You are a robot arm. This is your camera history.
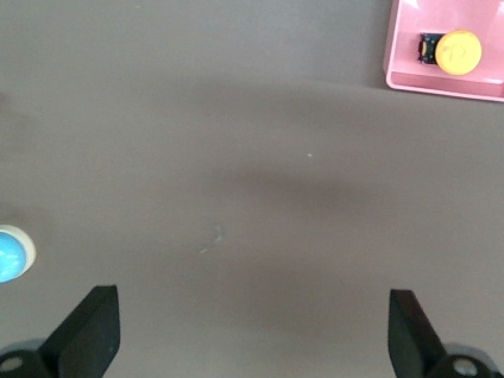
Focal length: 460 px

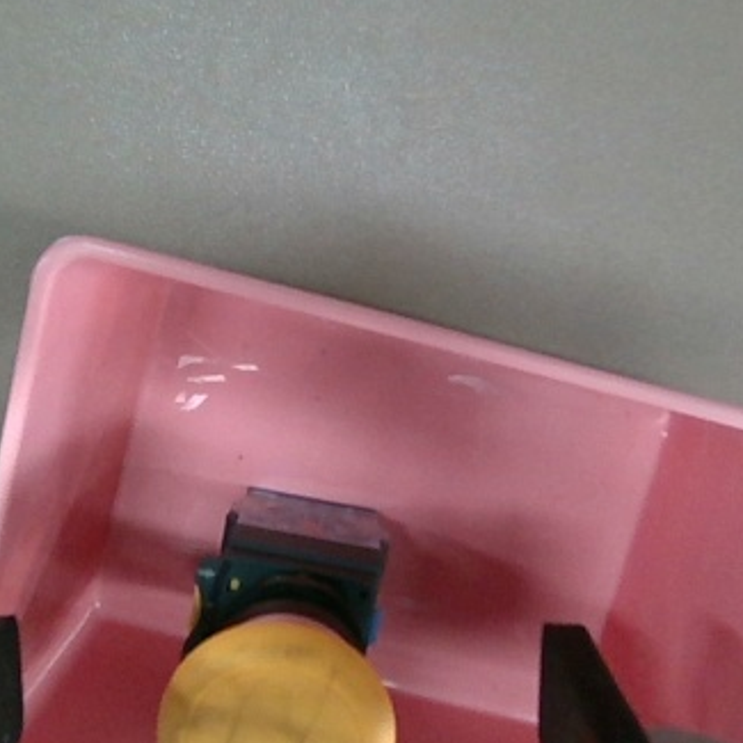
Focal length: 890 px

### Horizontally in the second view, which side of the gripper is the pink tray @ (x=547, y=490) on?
right

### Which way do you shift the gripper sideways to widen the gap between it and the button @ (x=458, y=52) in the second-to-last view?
left

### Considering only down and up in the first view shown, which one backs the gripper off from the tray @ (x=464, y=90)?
down

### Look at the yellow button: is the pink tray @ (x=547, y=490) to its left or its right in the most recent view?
right

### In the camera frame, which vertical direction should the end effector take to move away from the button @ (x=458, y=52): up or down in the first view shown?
down

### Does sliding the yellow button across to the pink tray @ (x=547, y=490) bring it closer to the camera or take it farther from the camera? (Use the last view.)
farther

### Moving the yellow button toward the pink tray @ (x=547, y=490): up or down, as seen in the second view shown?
up

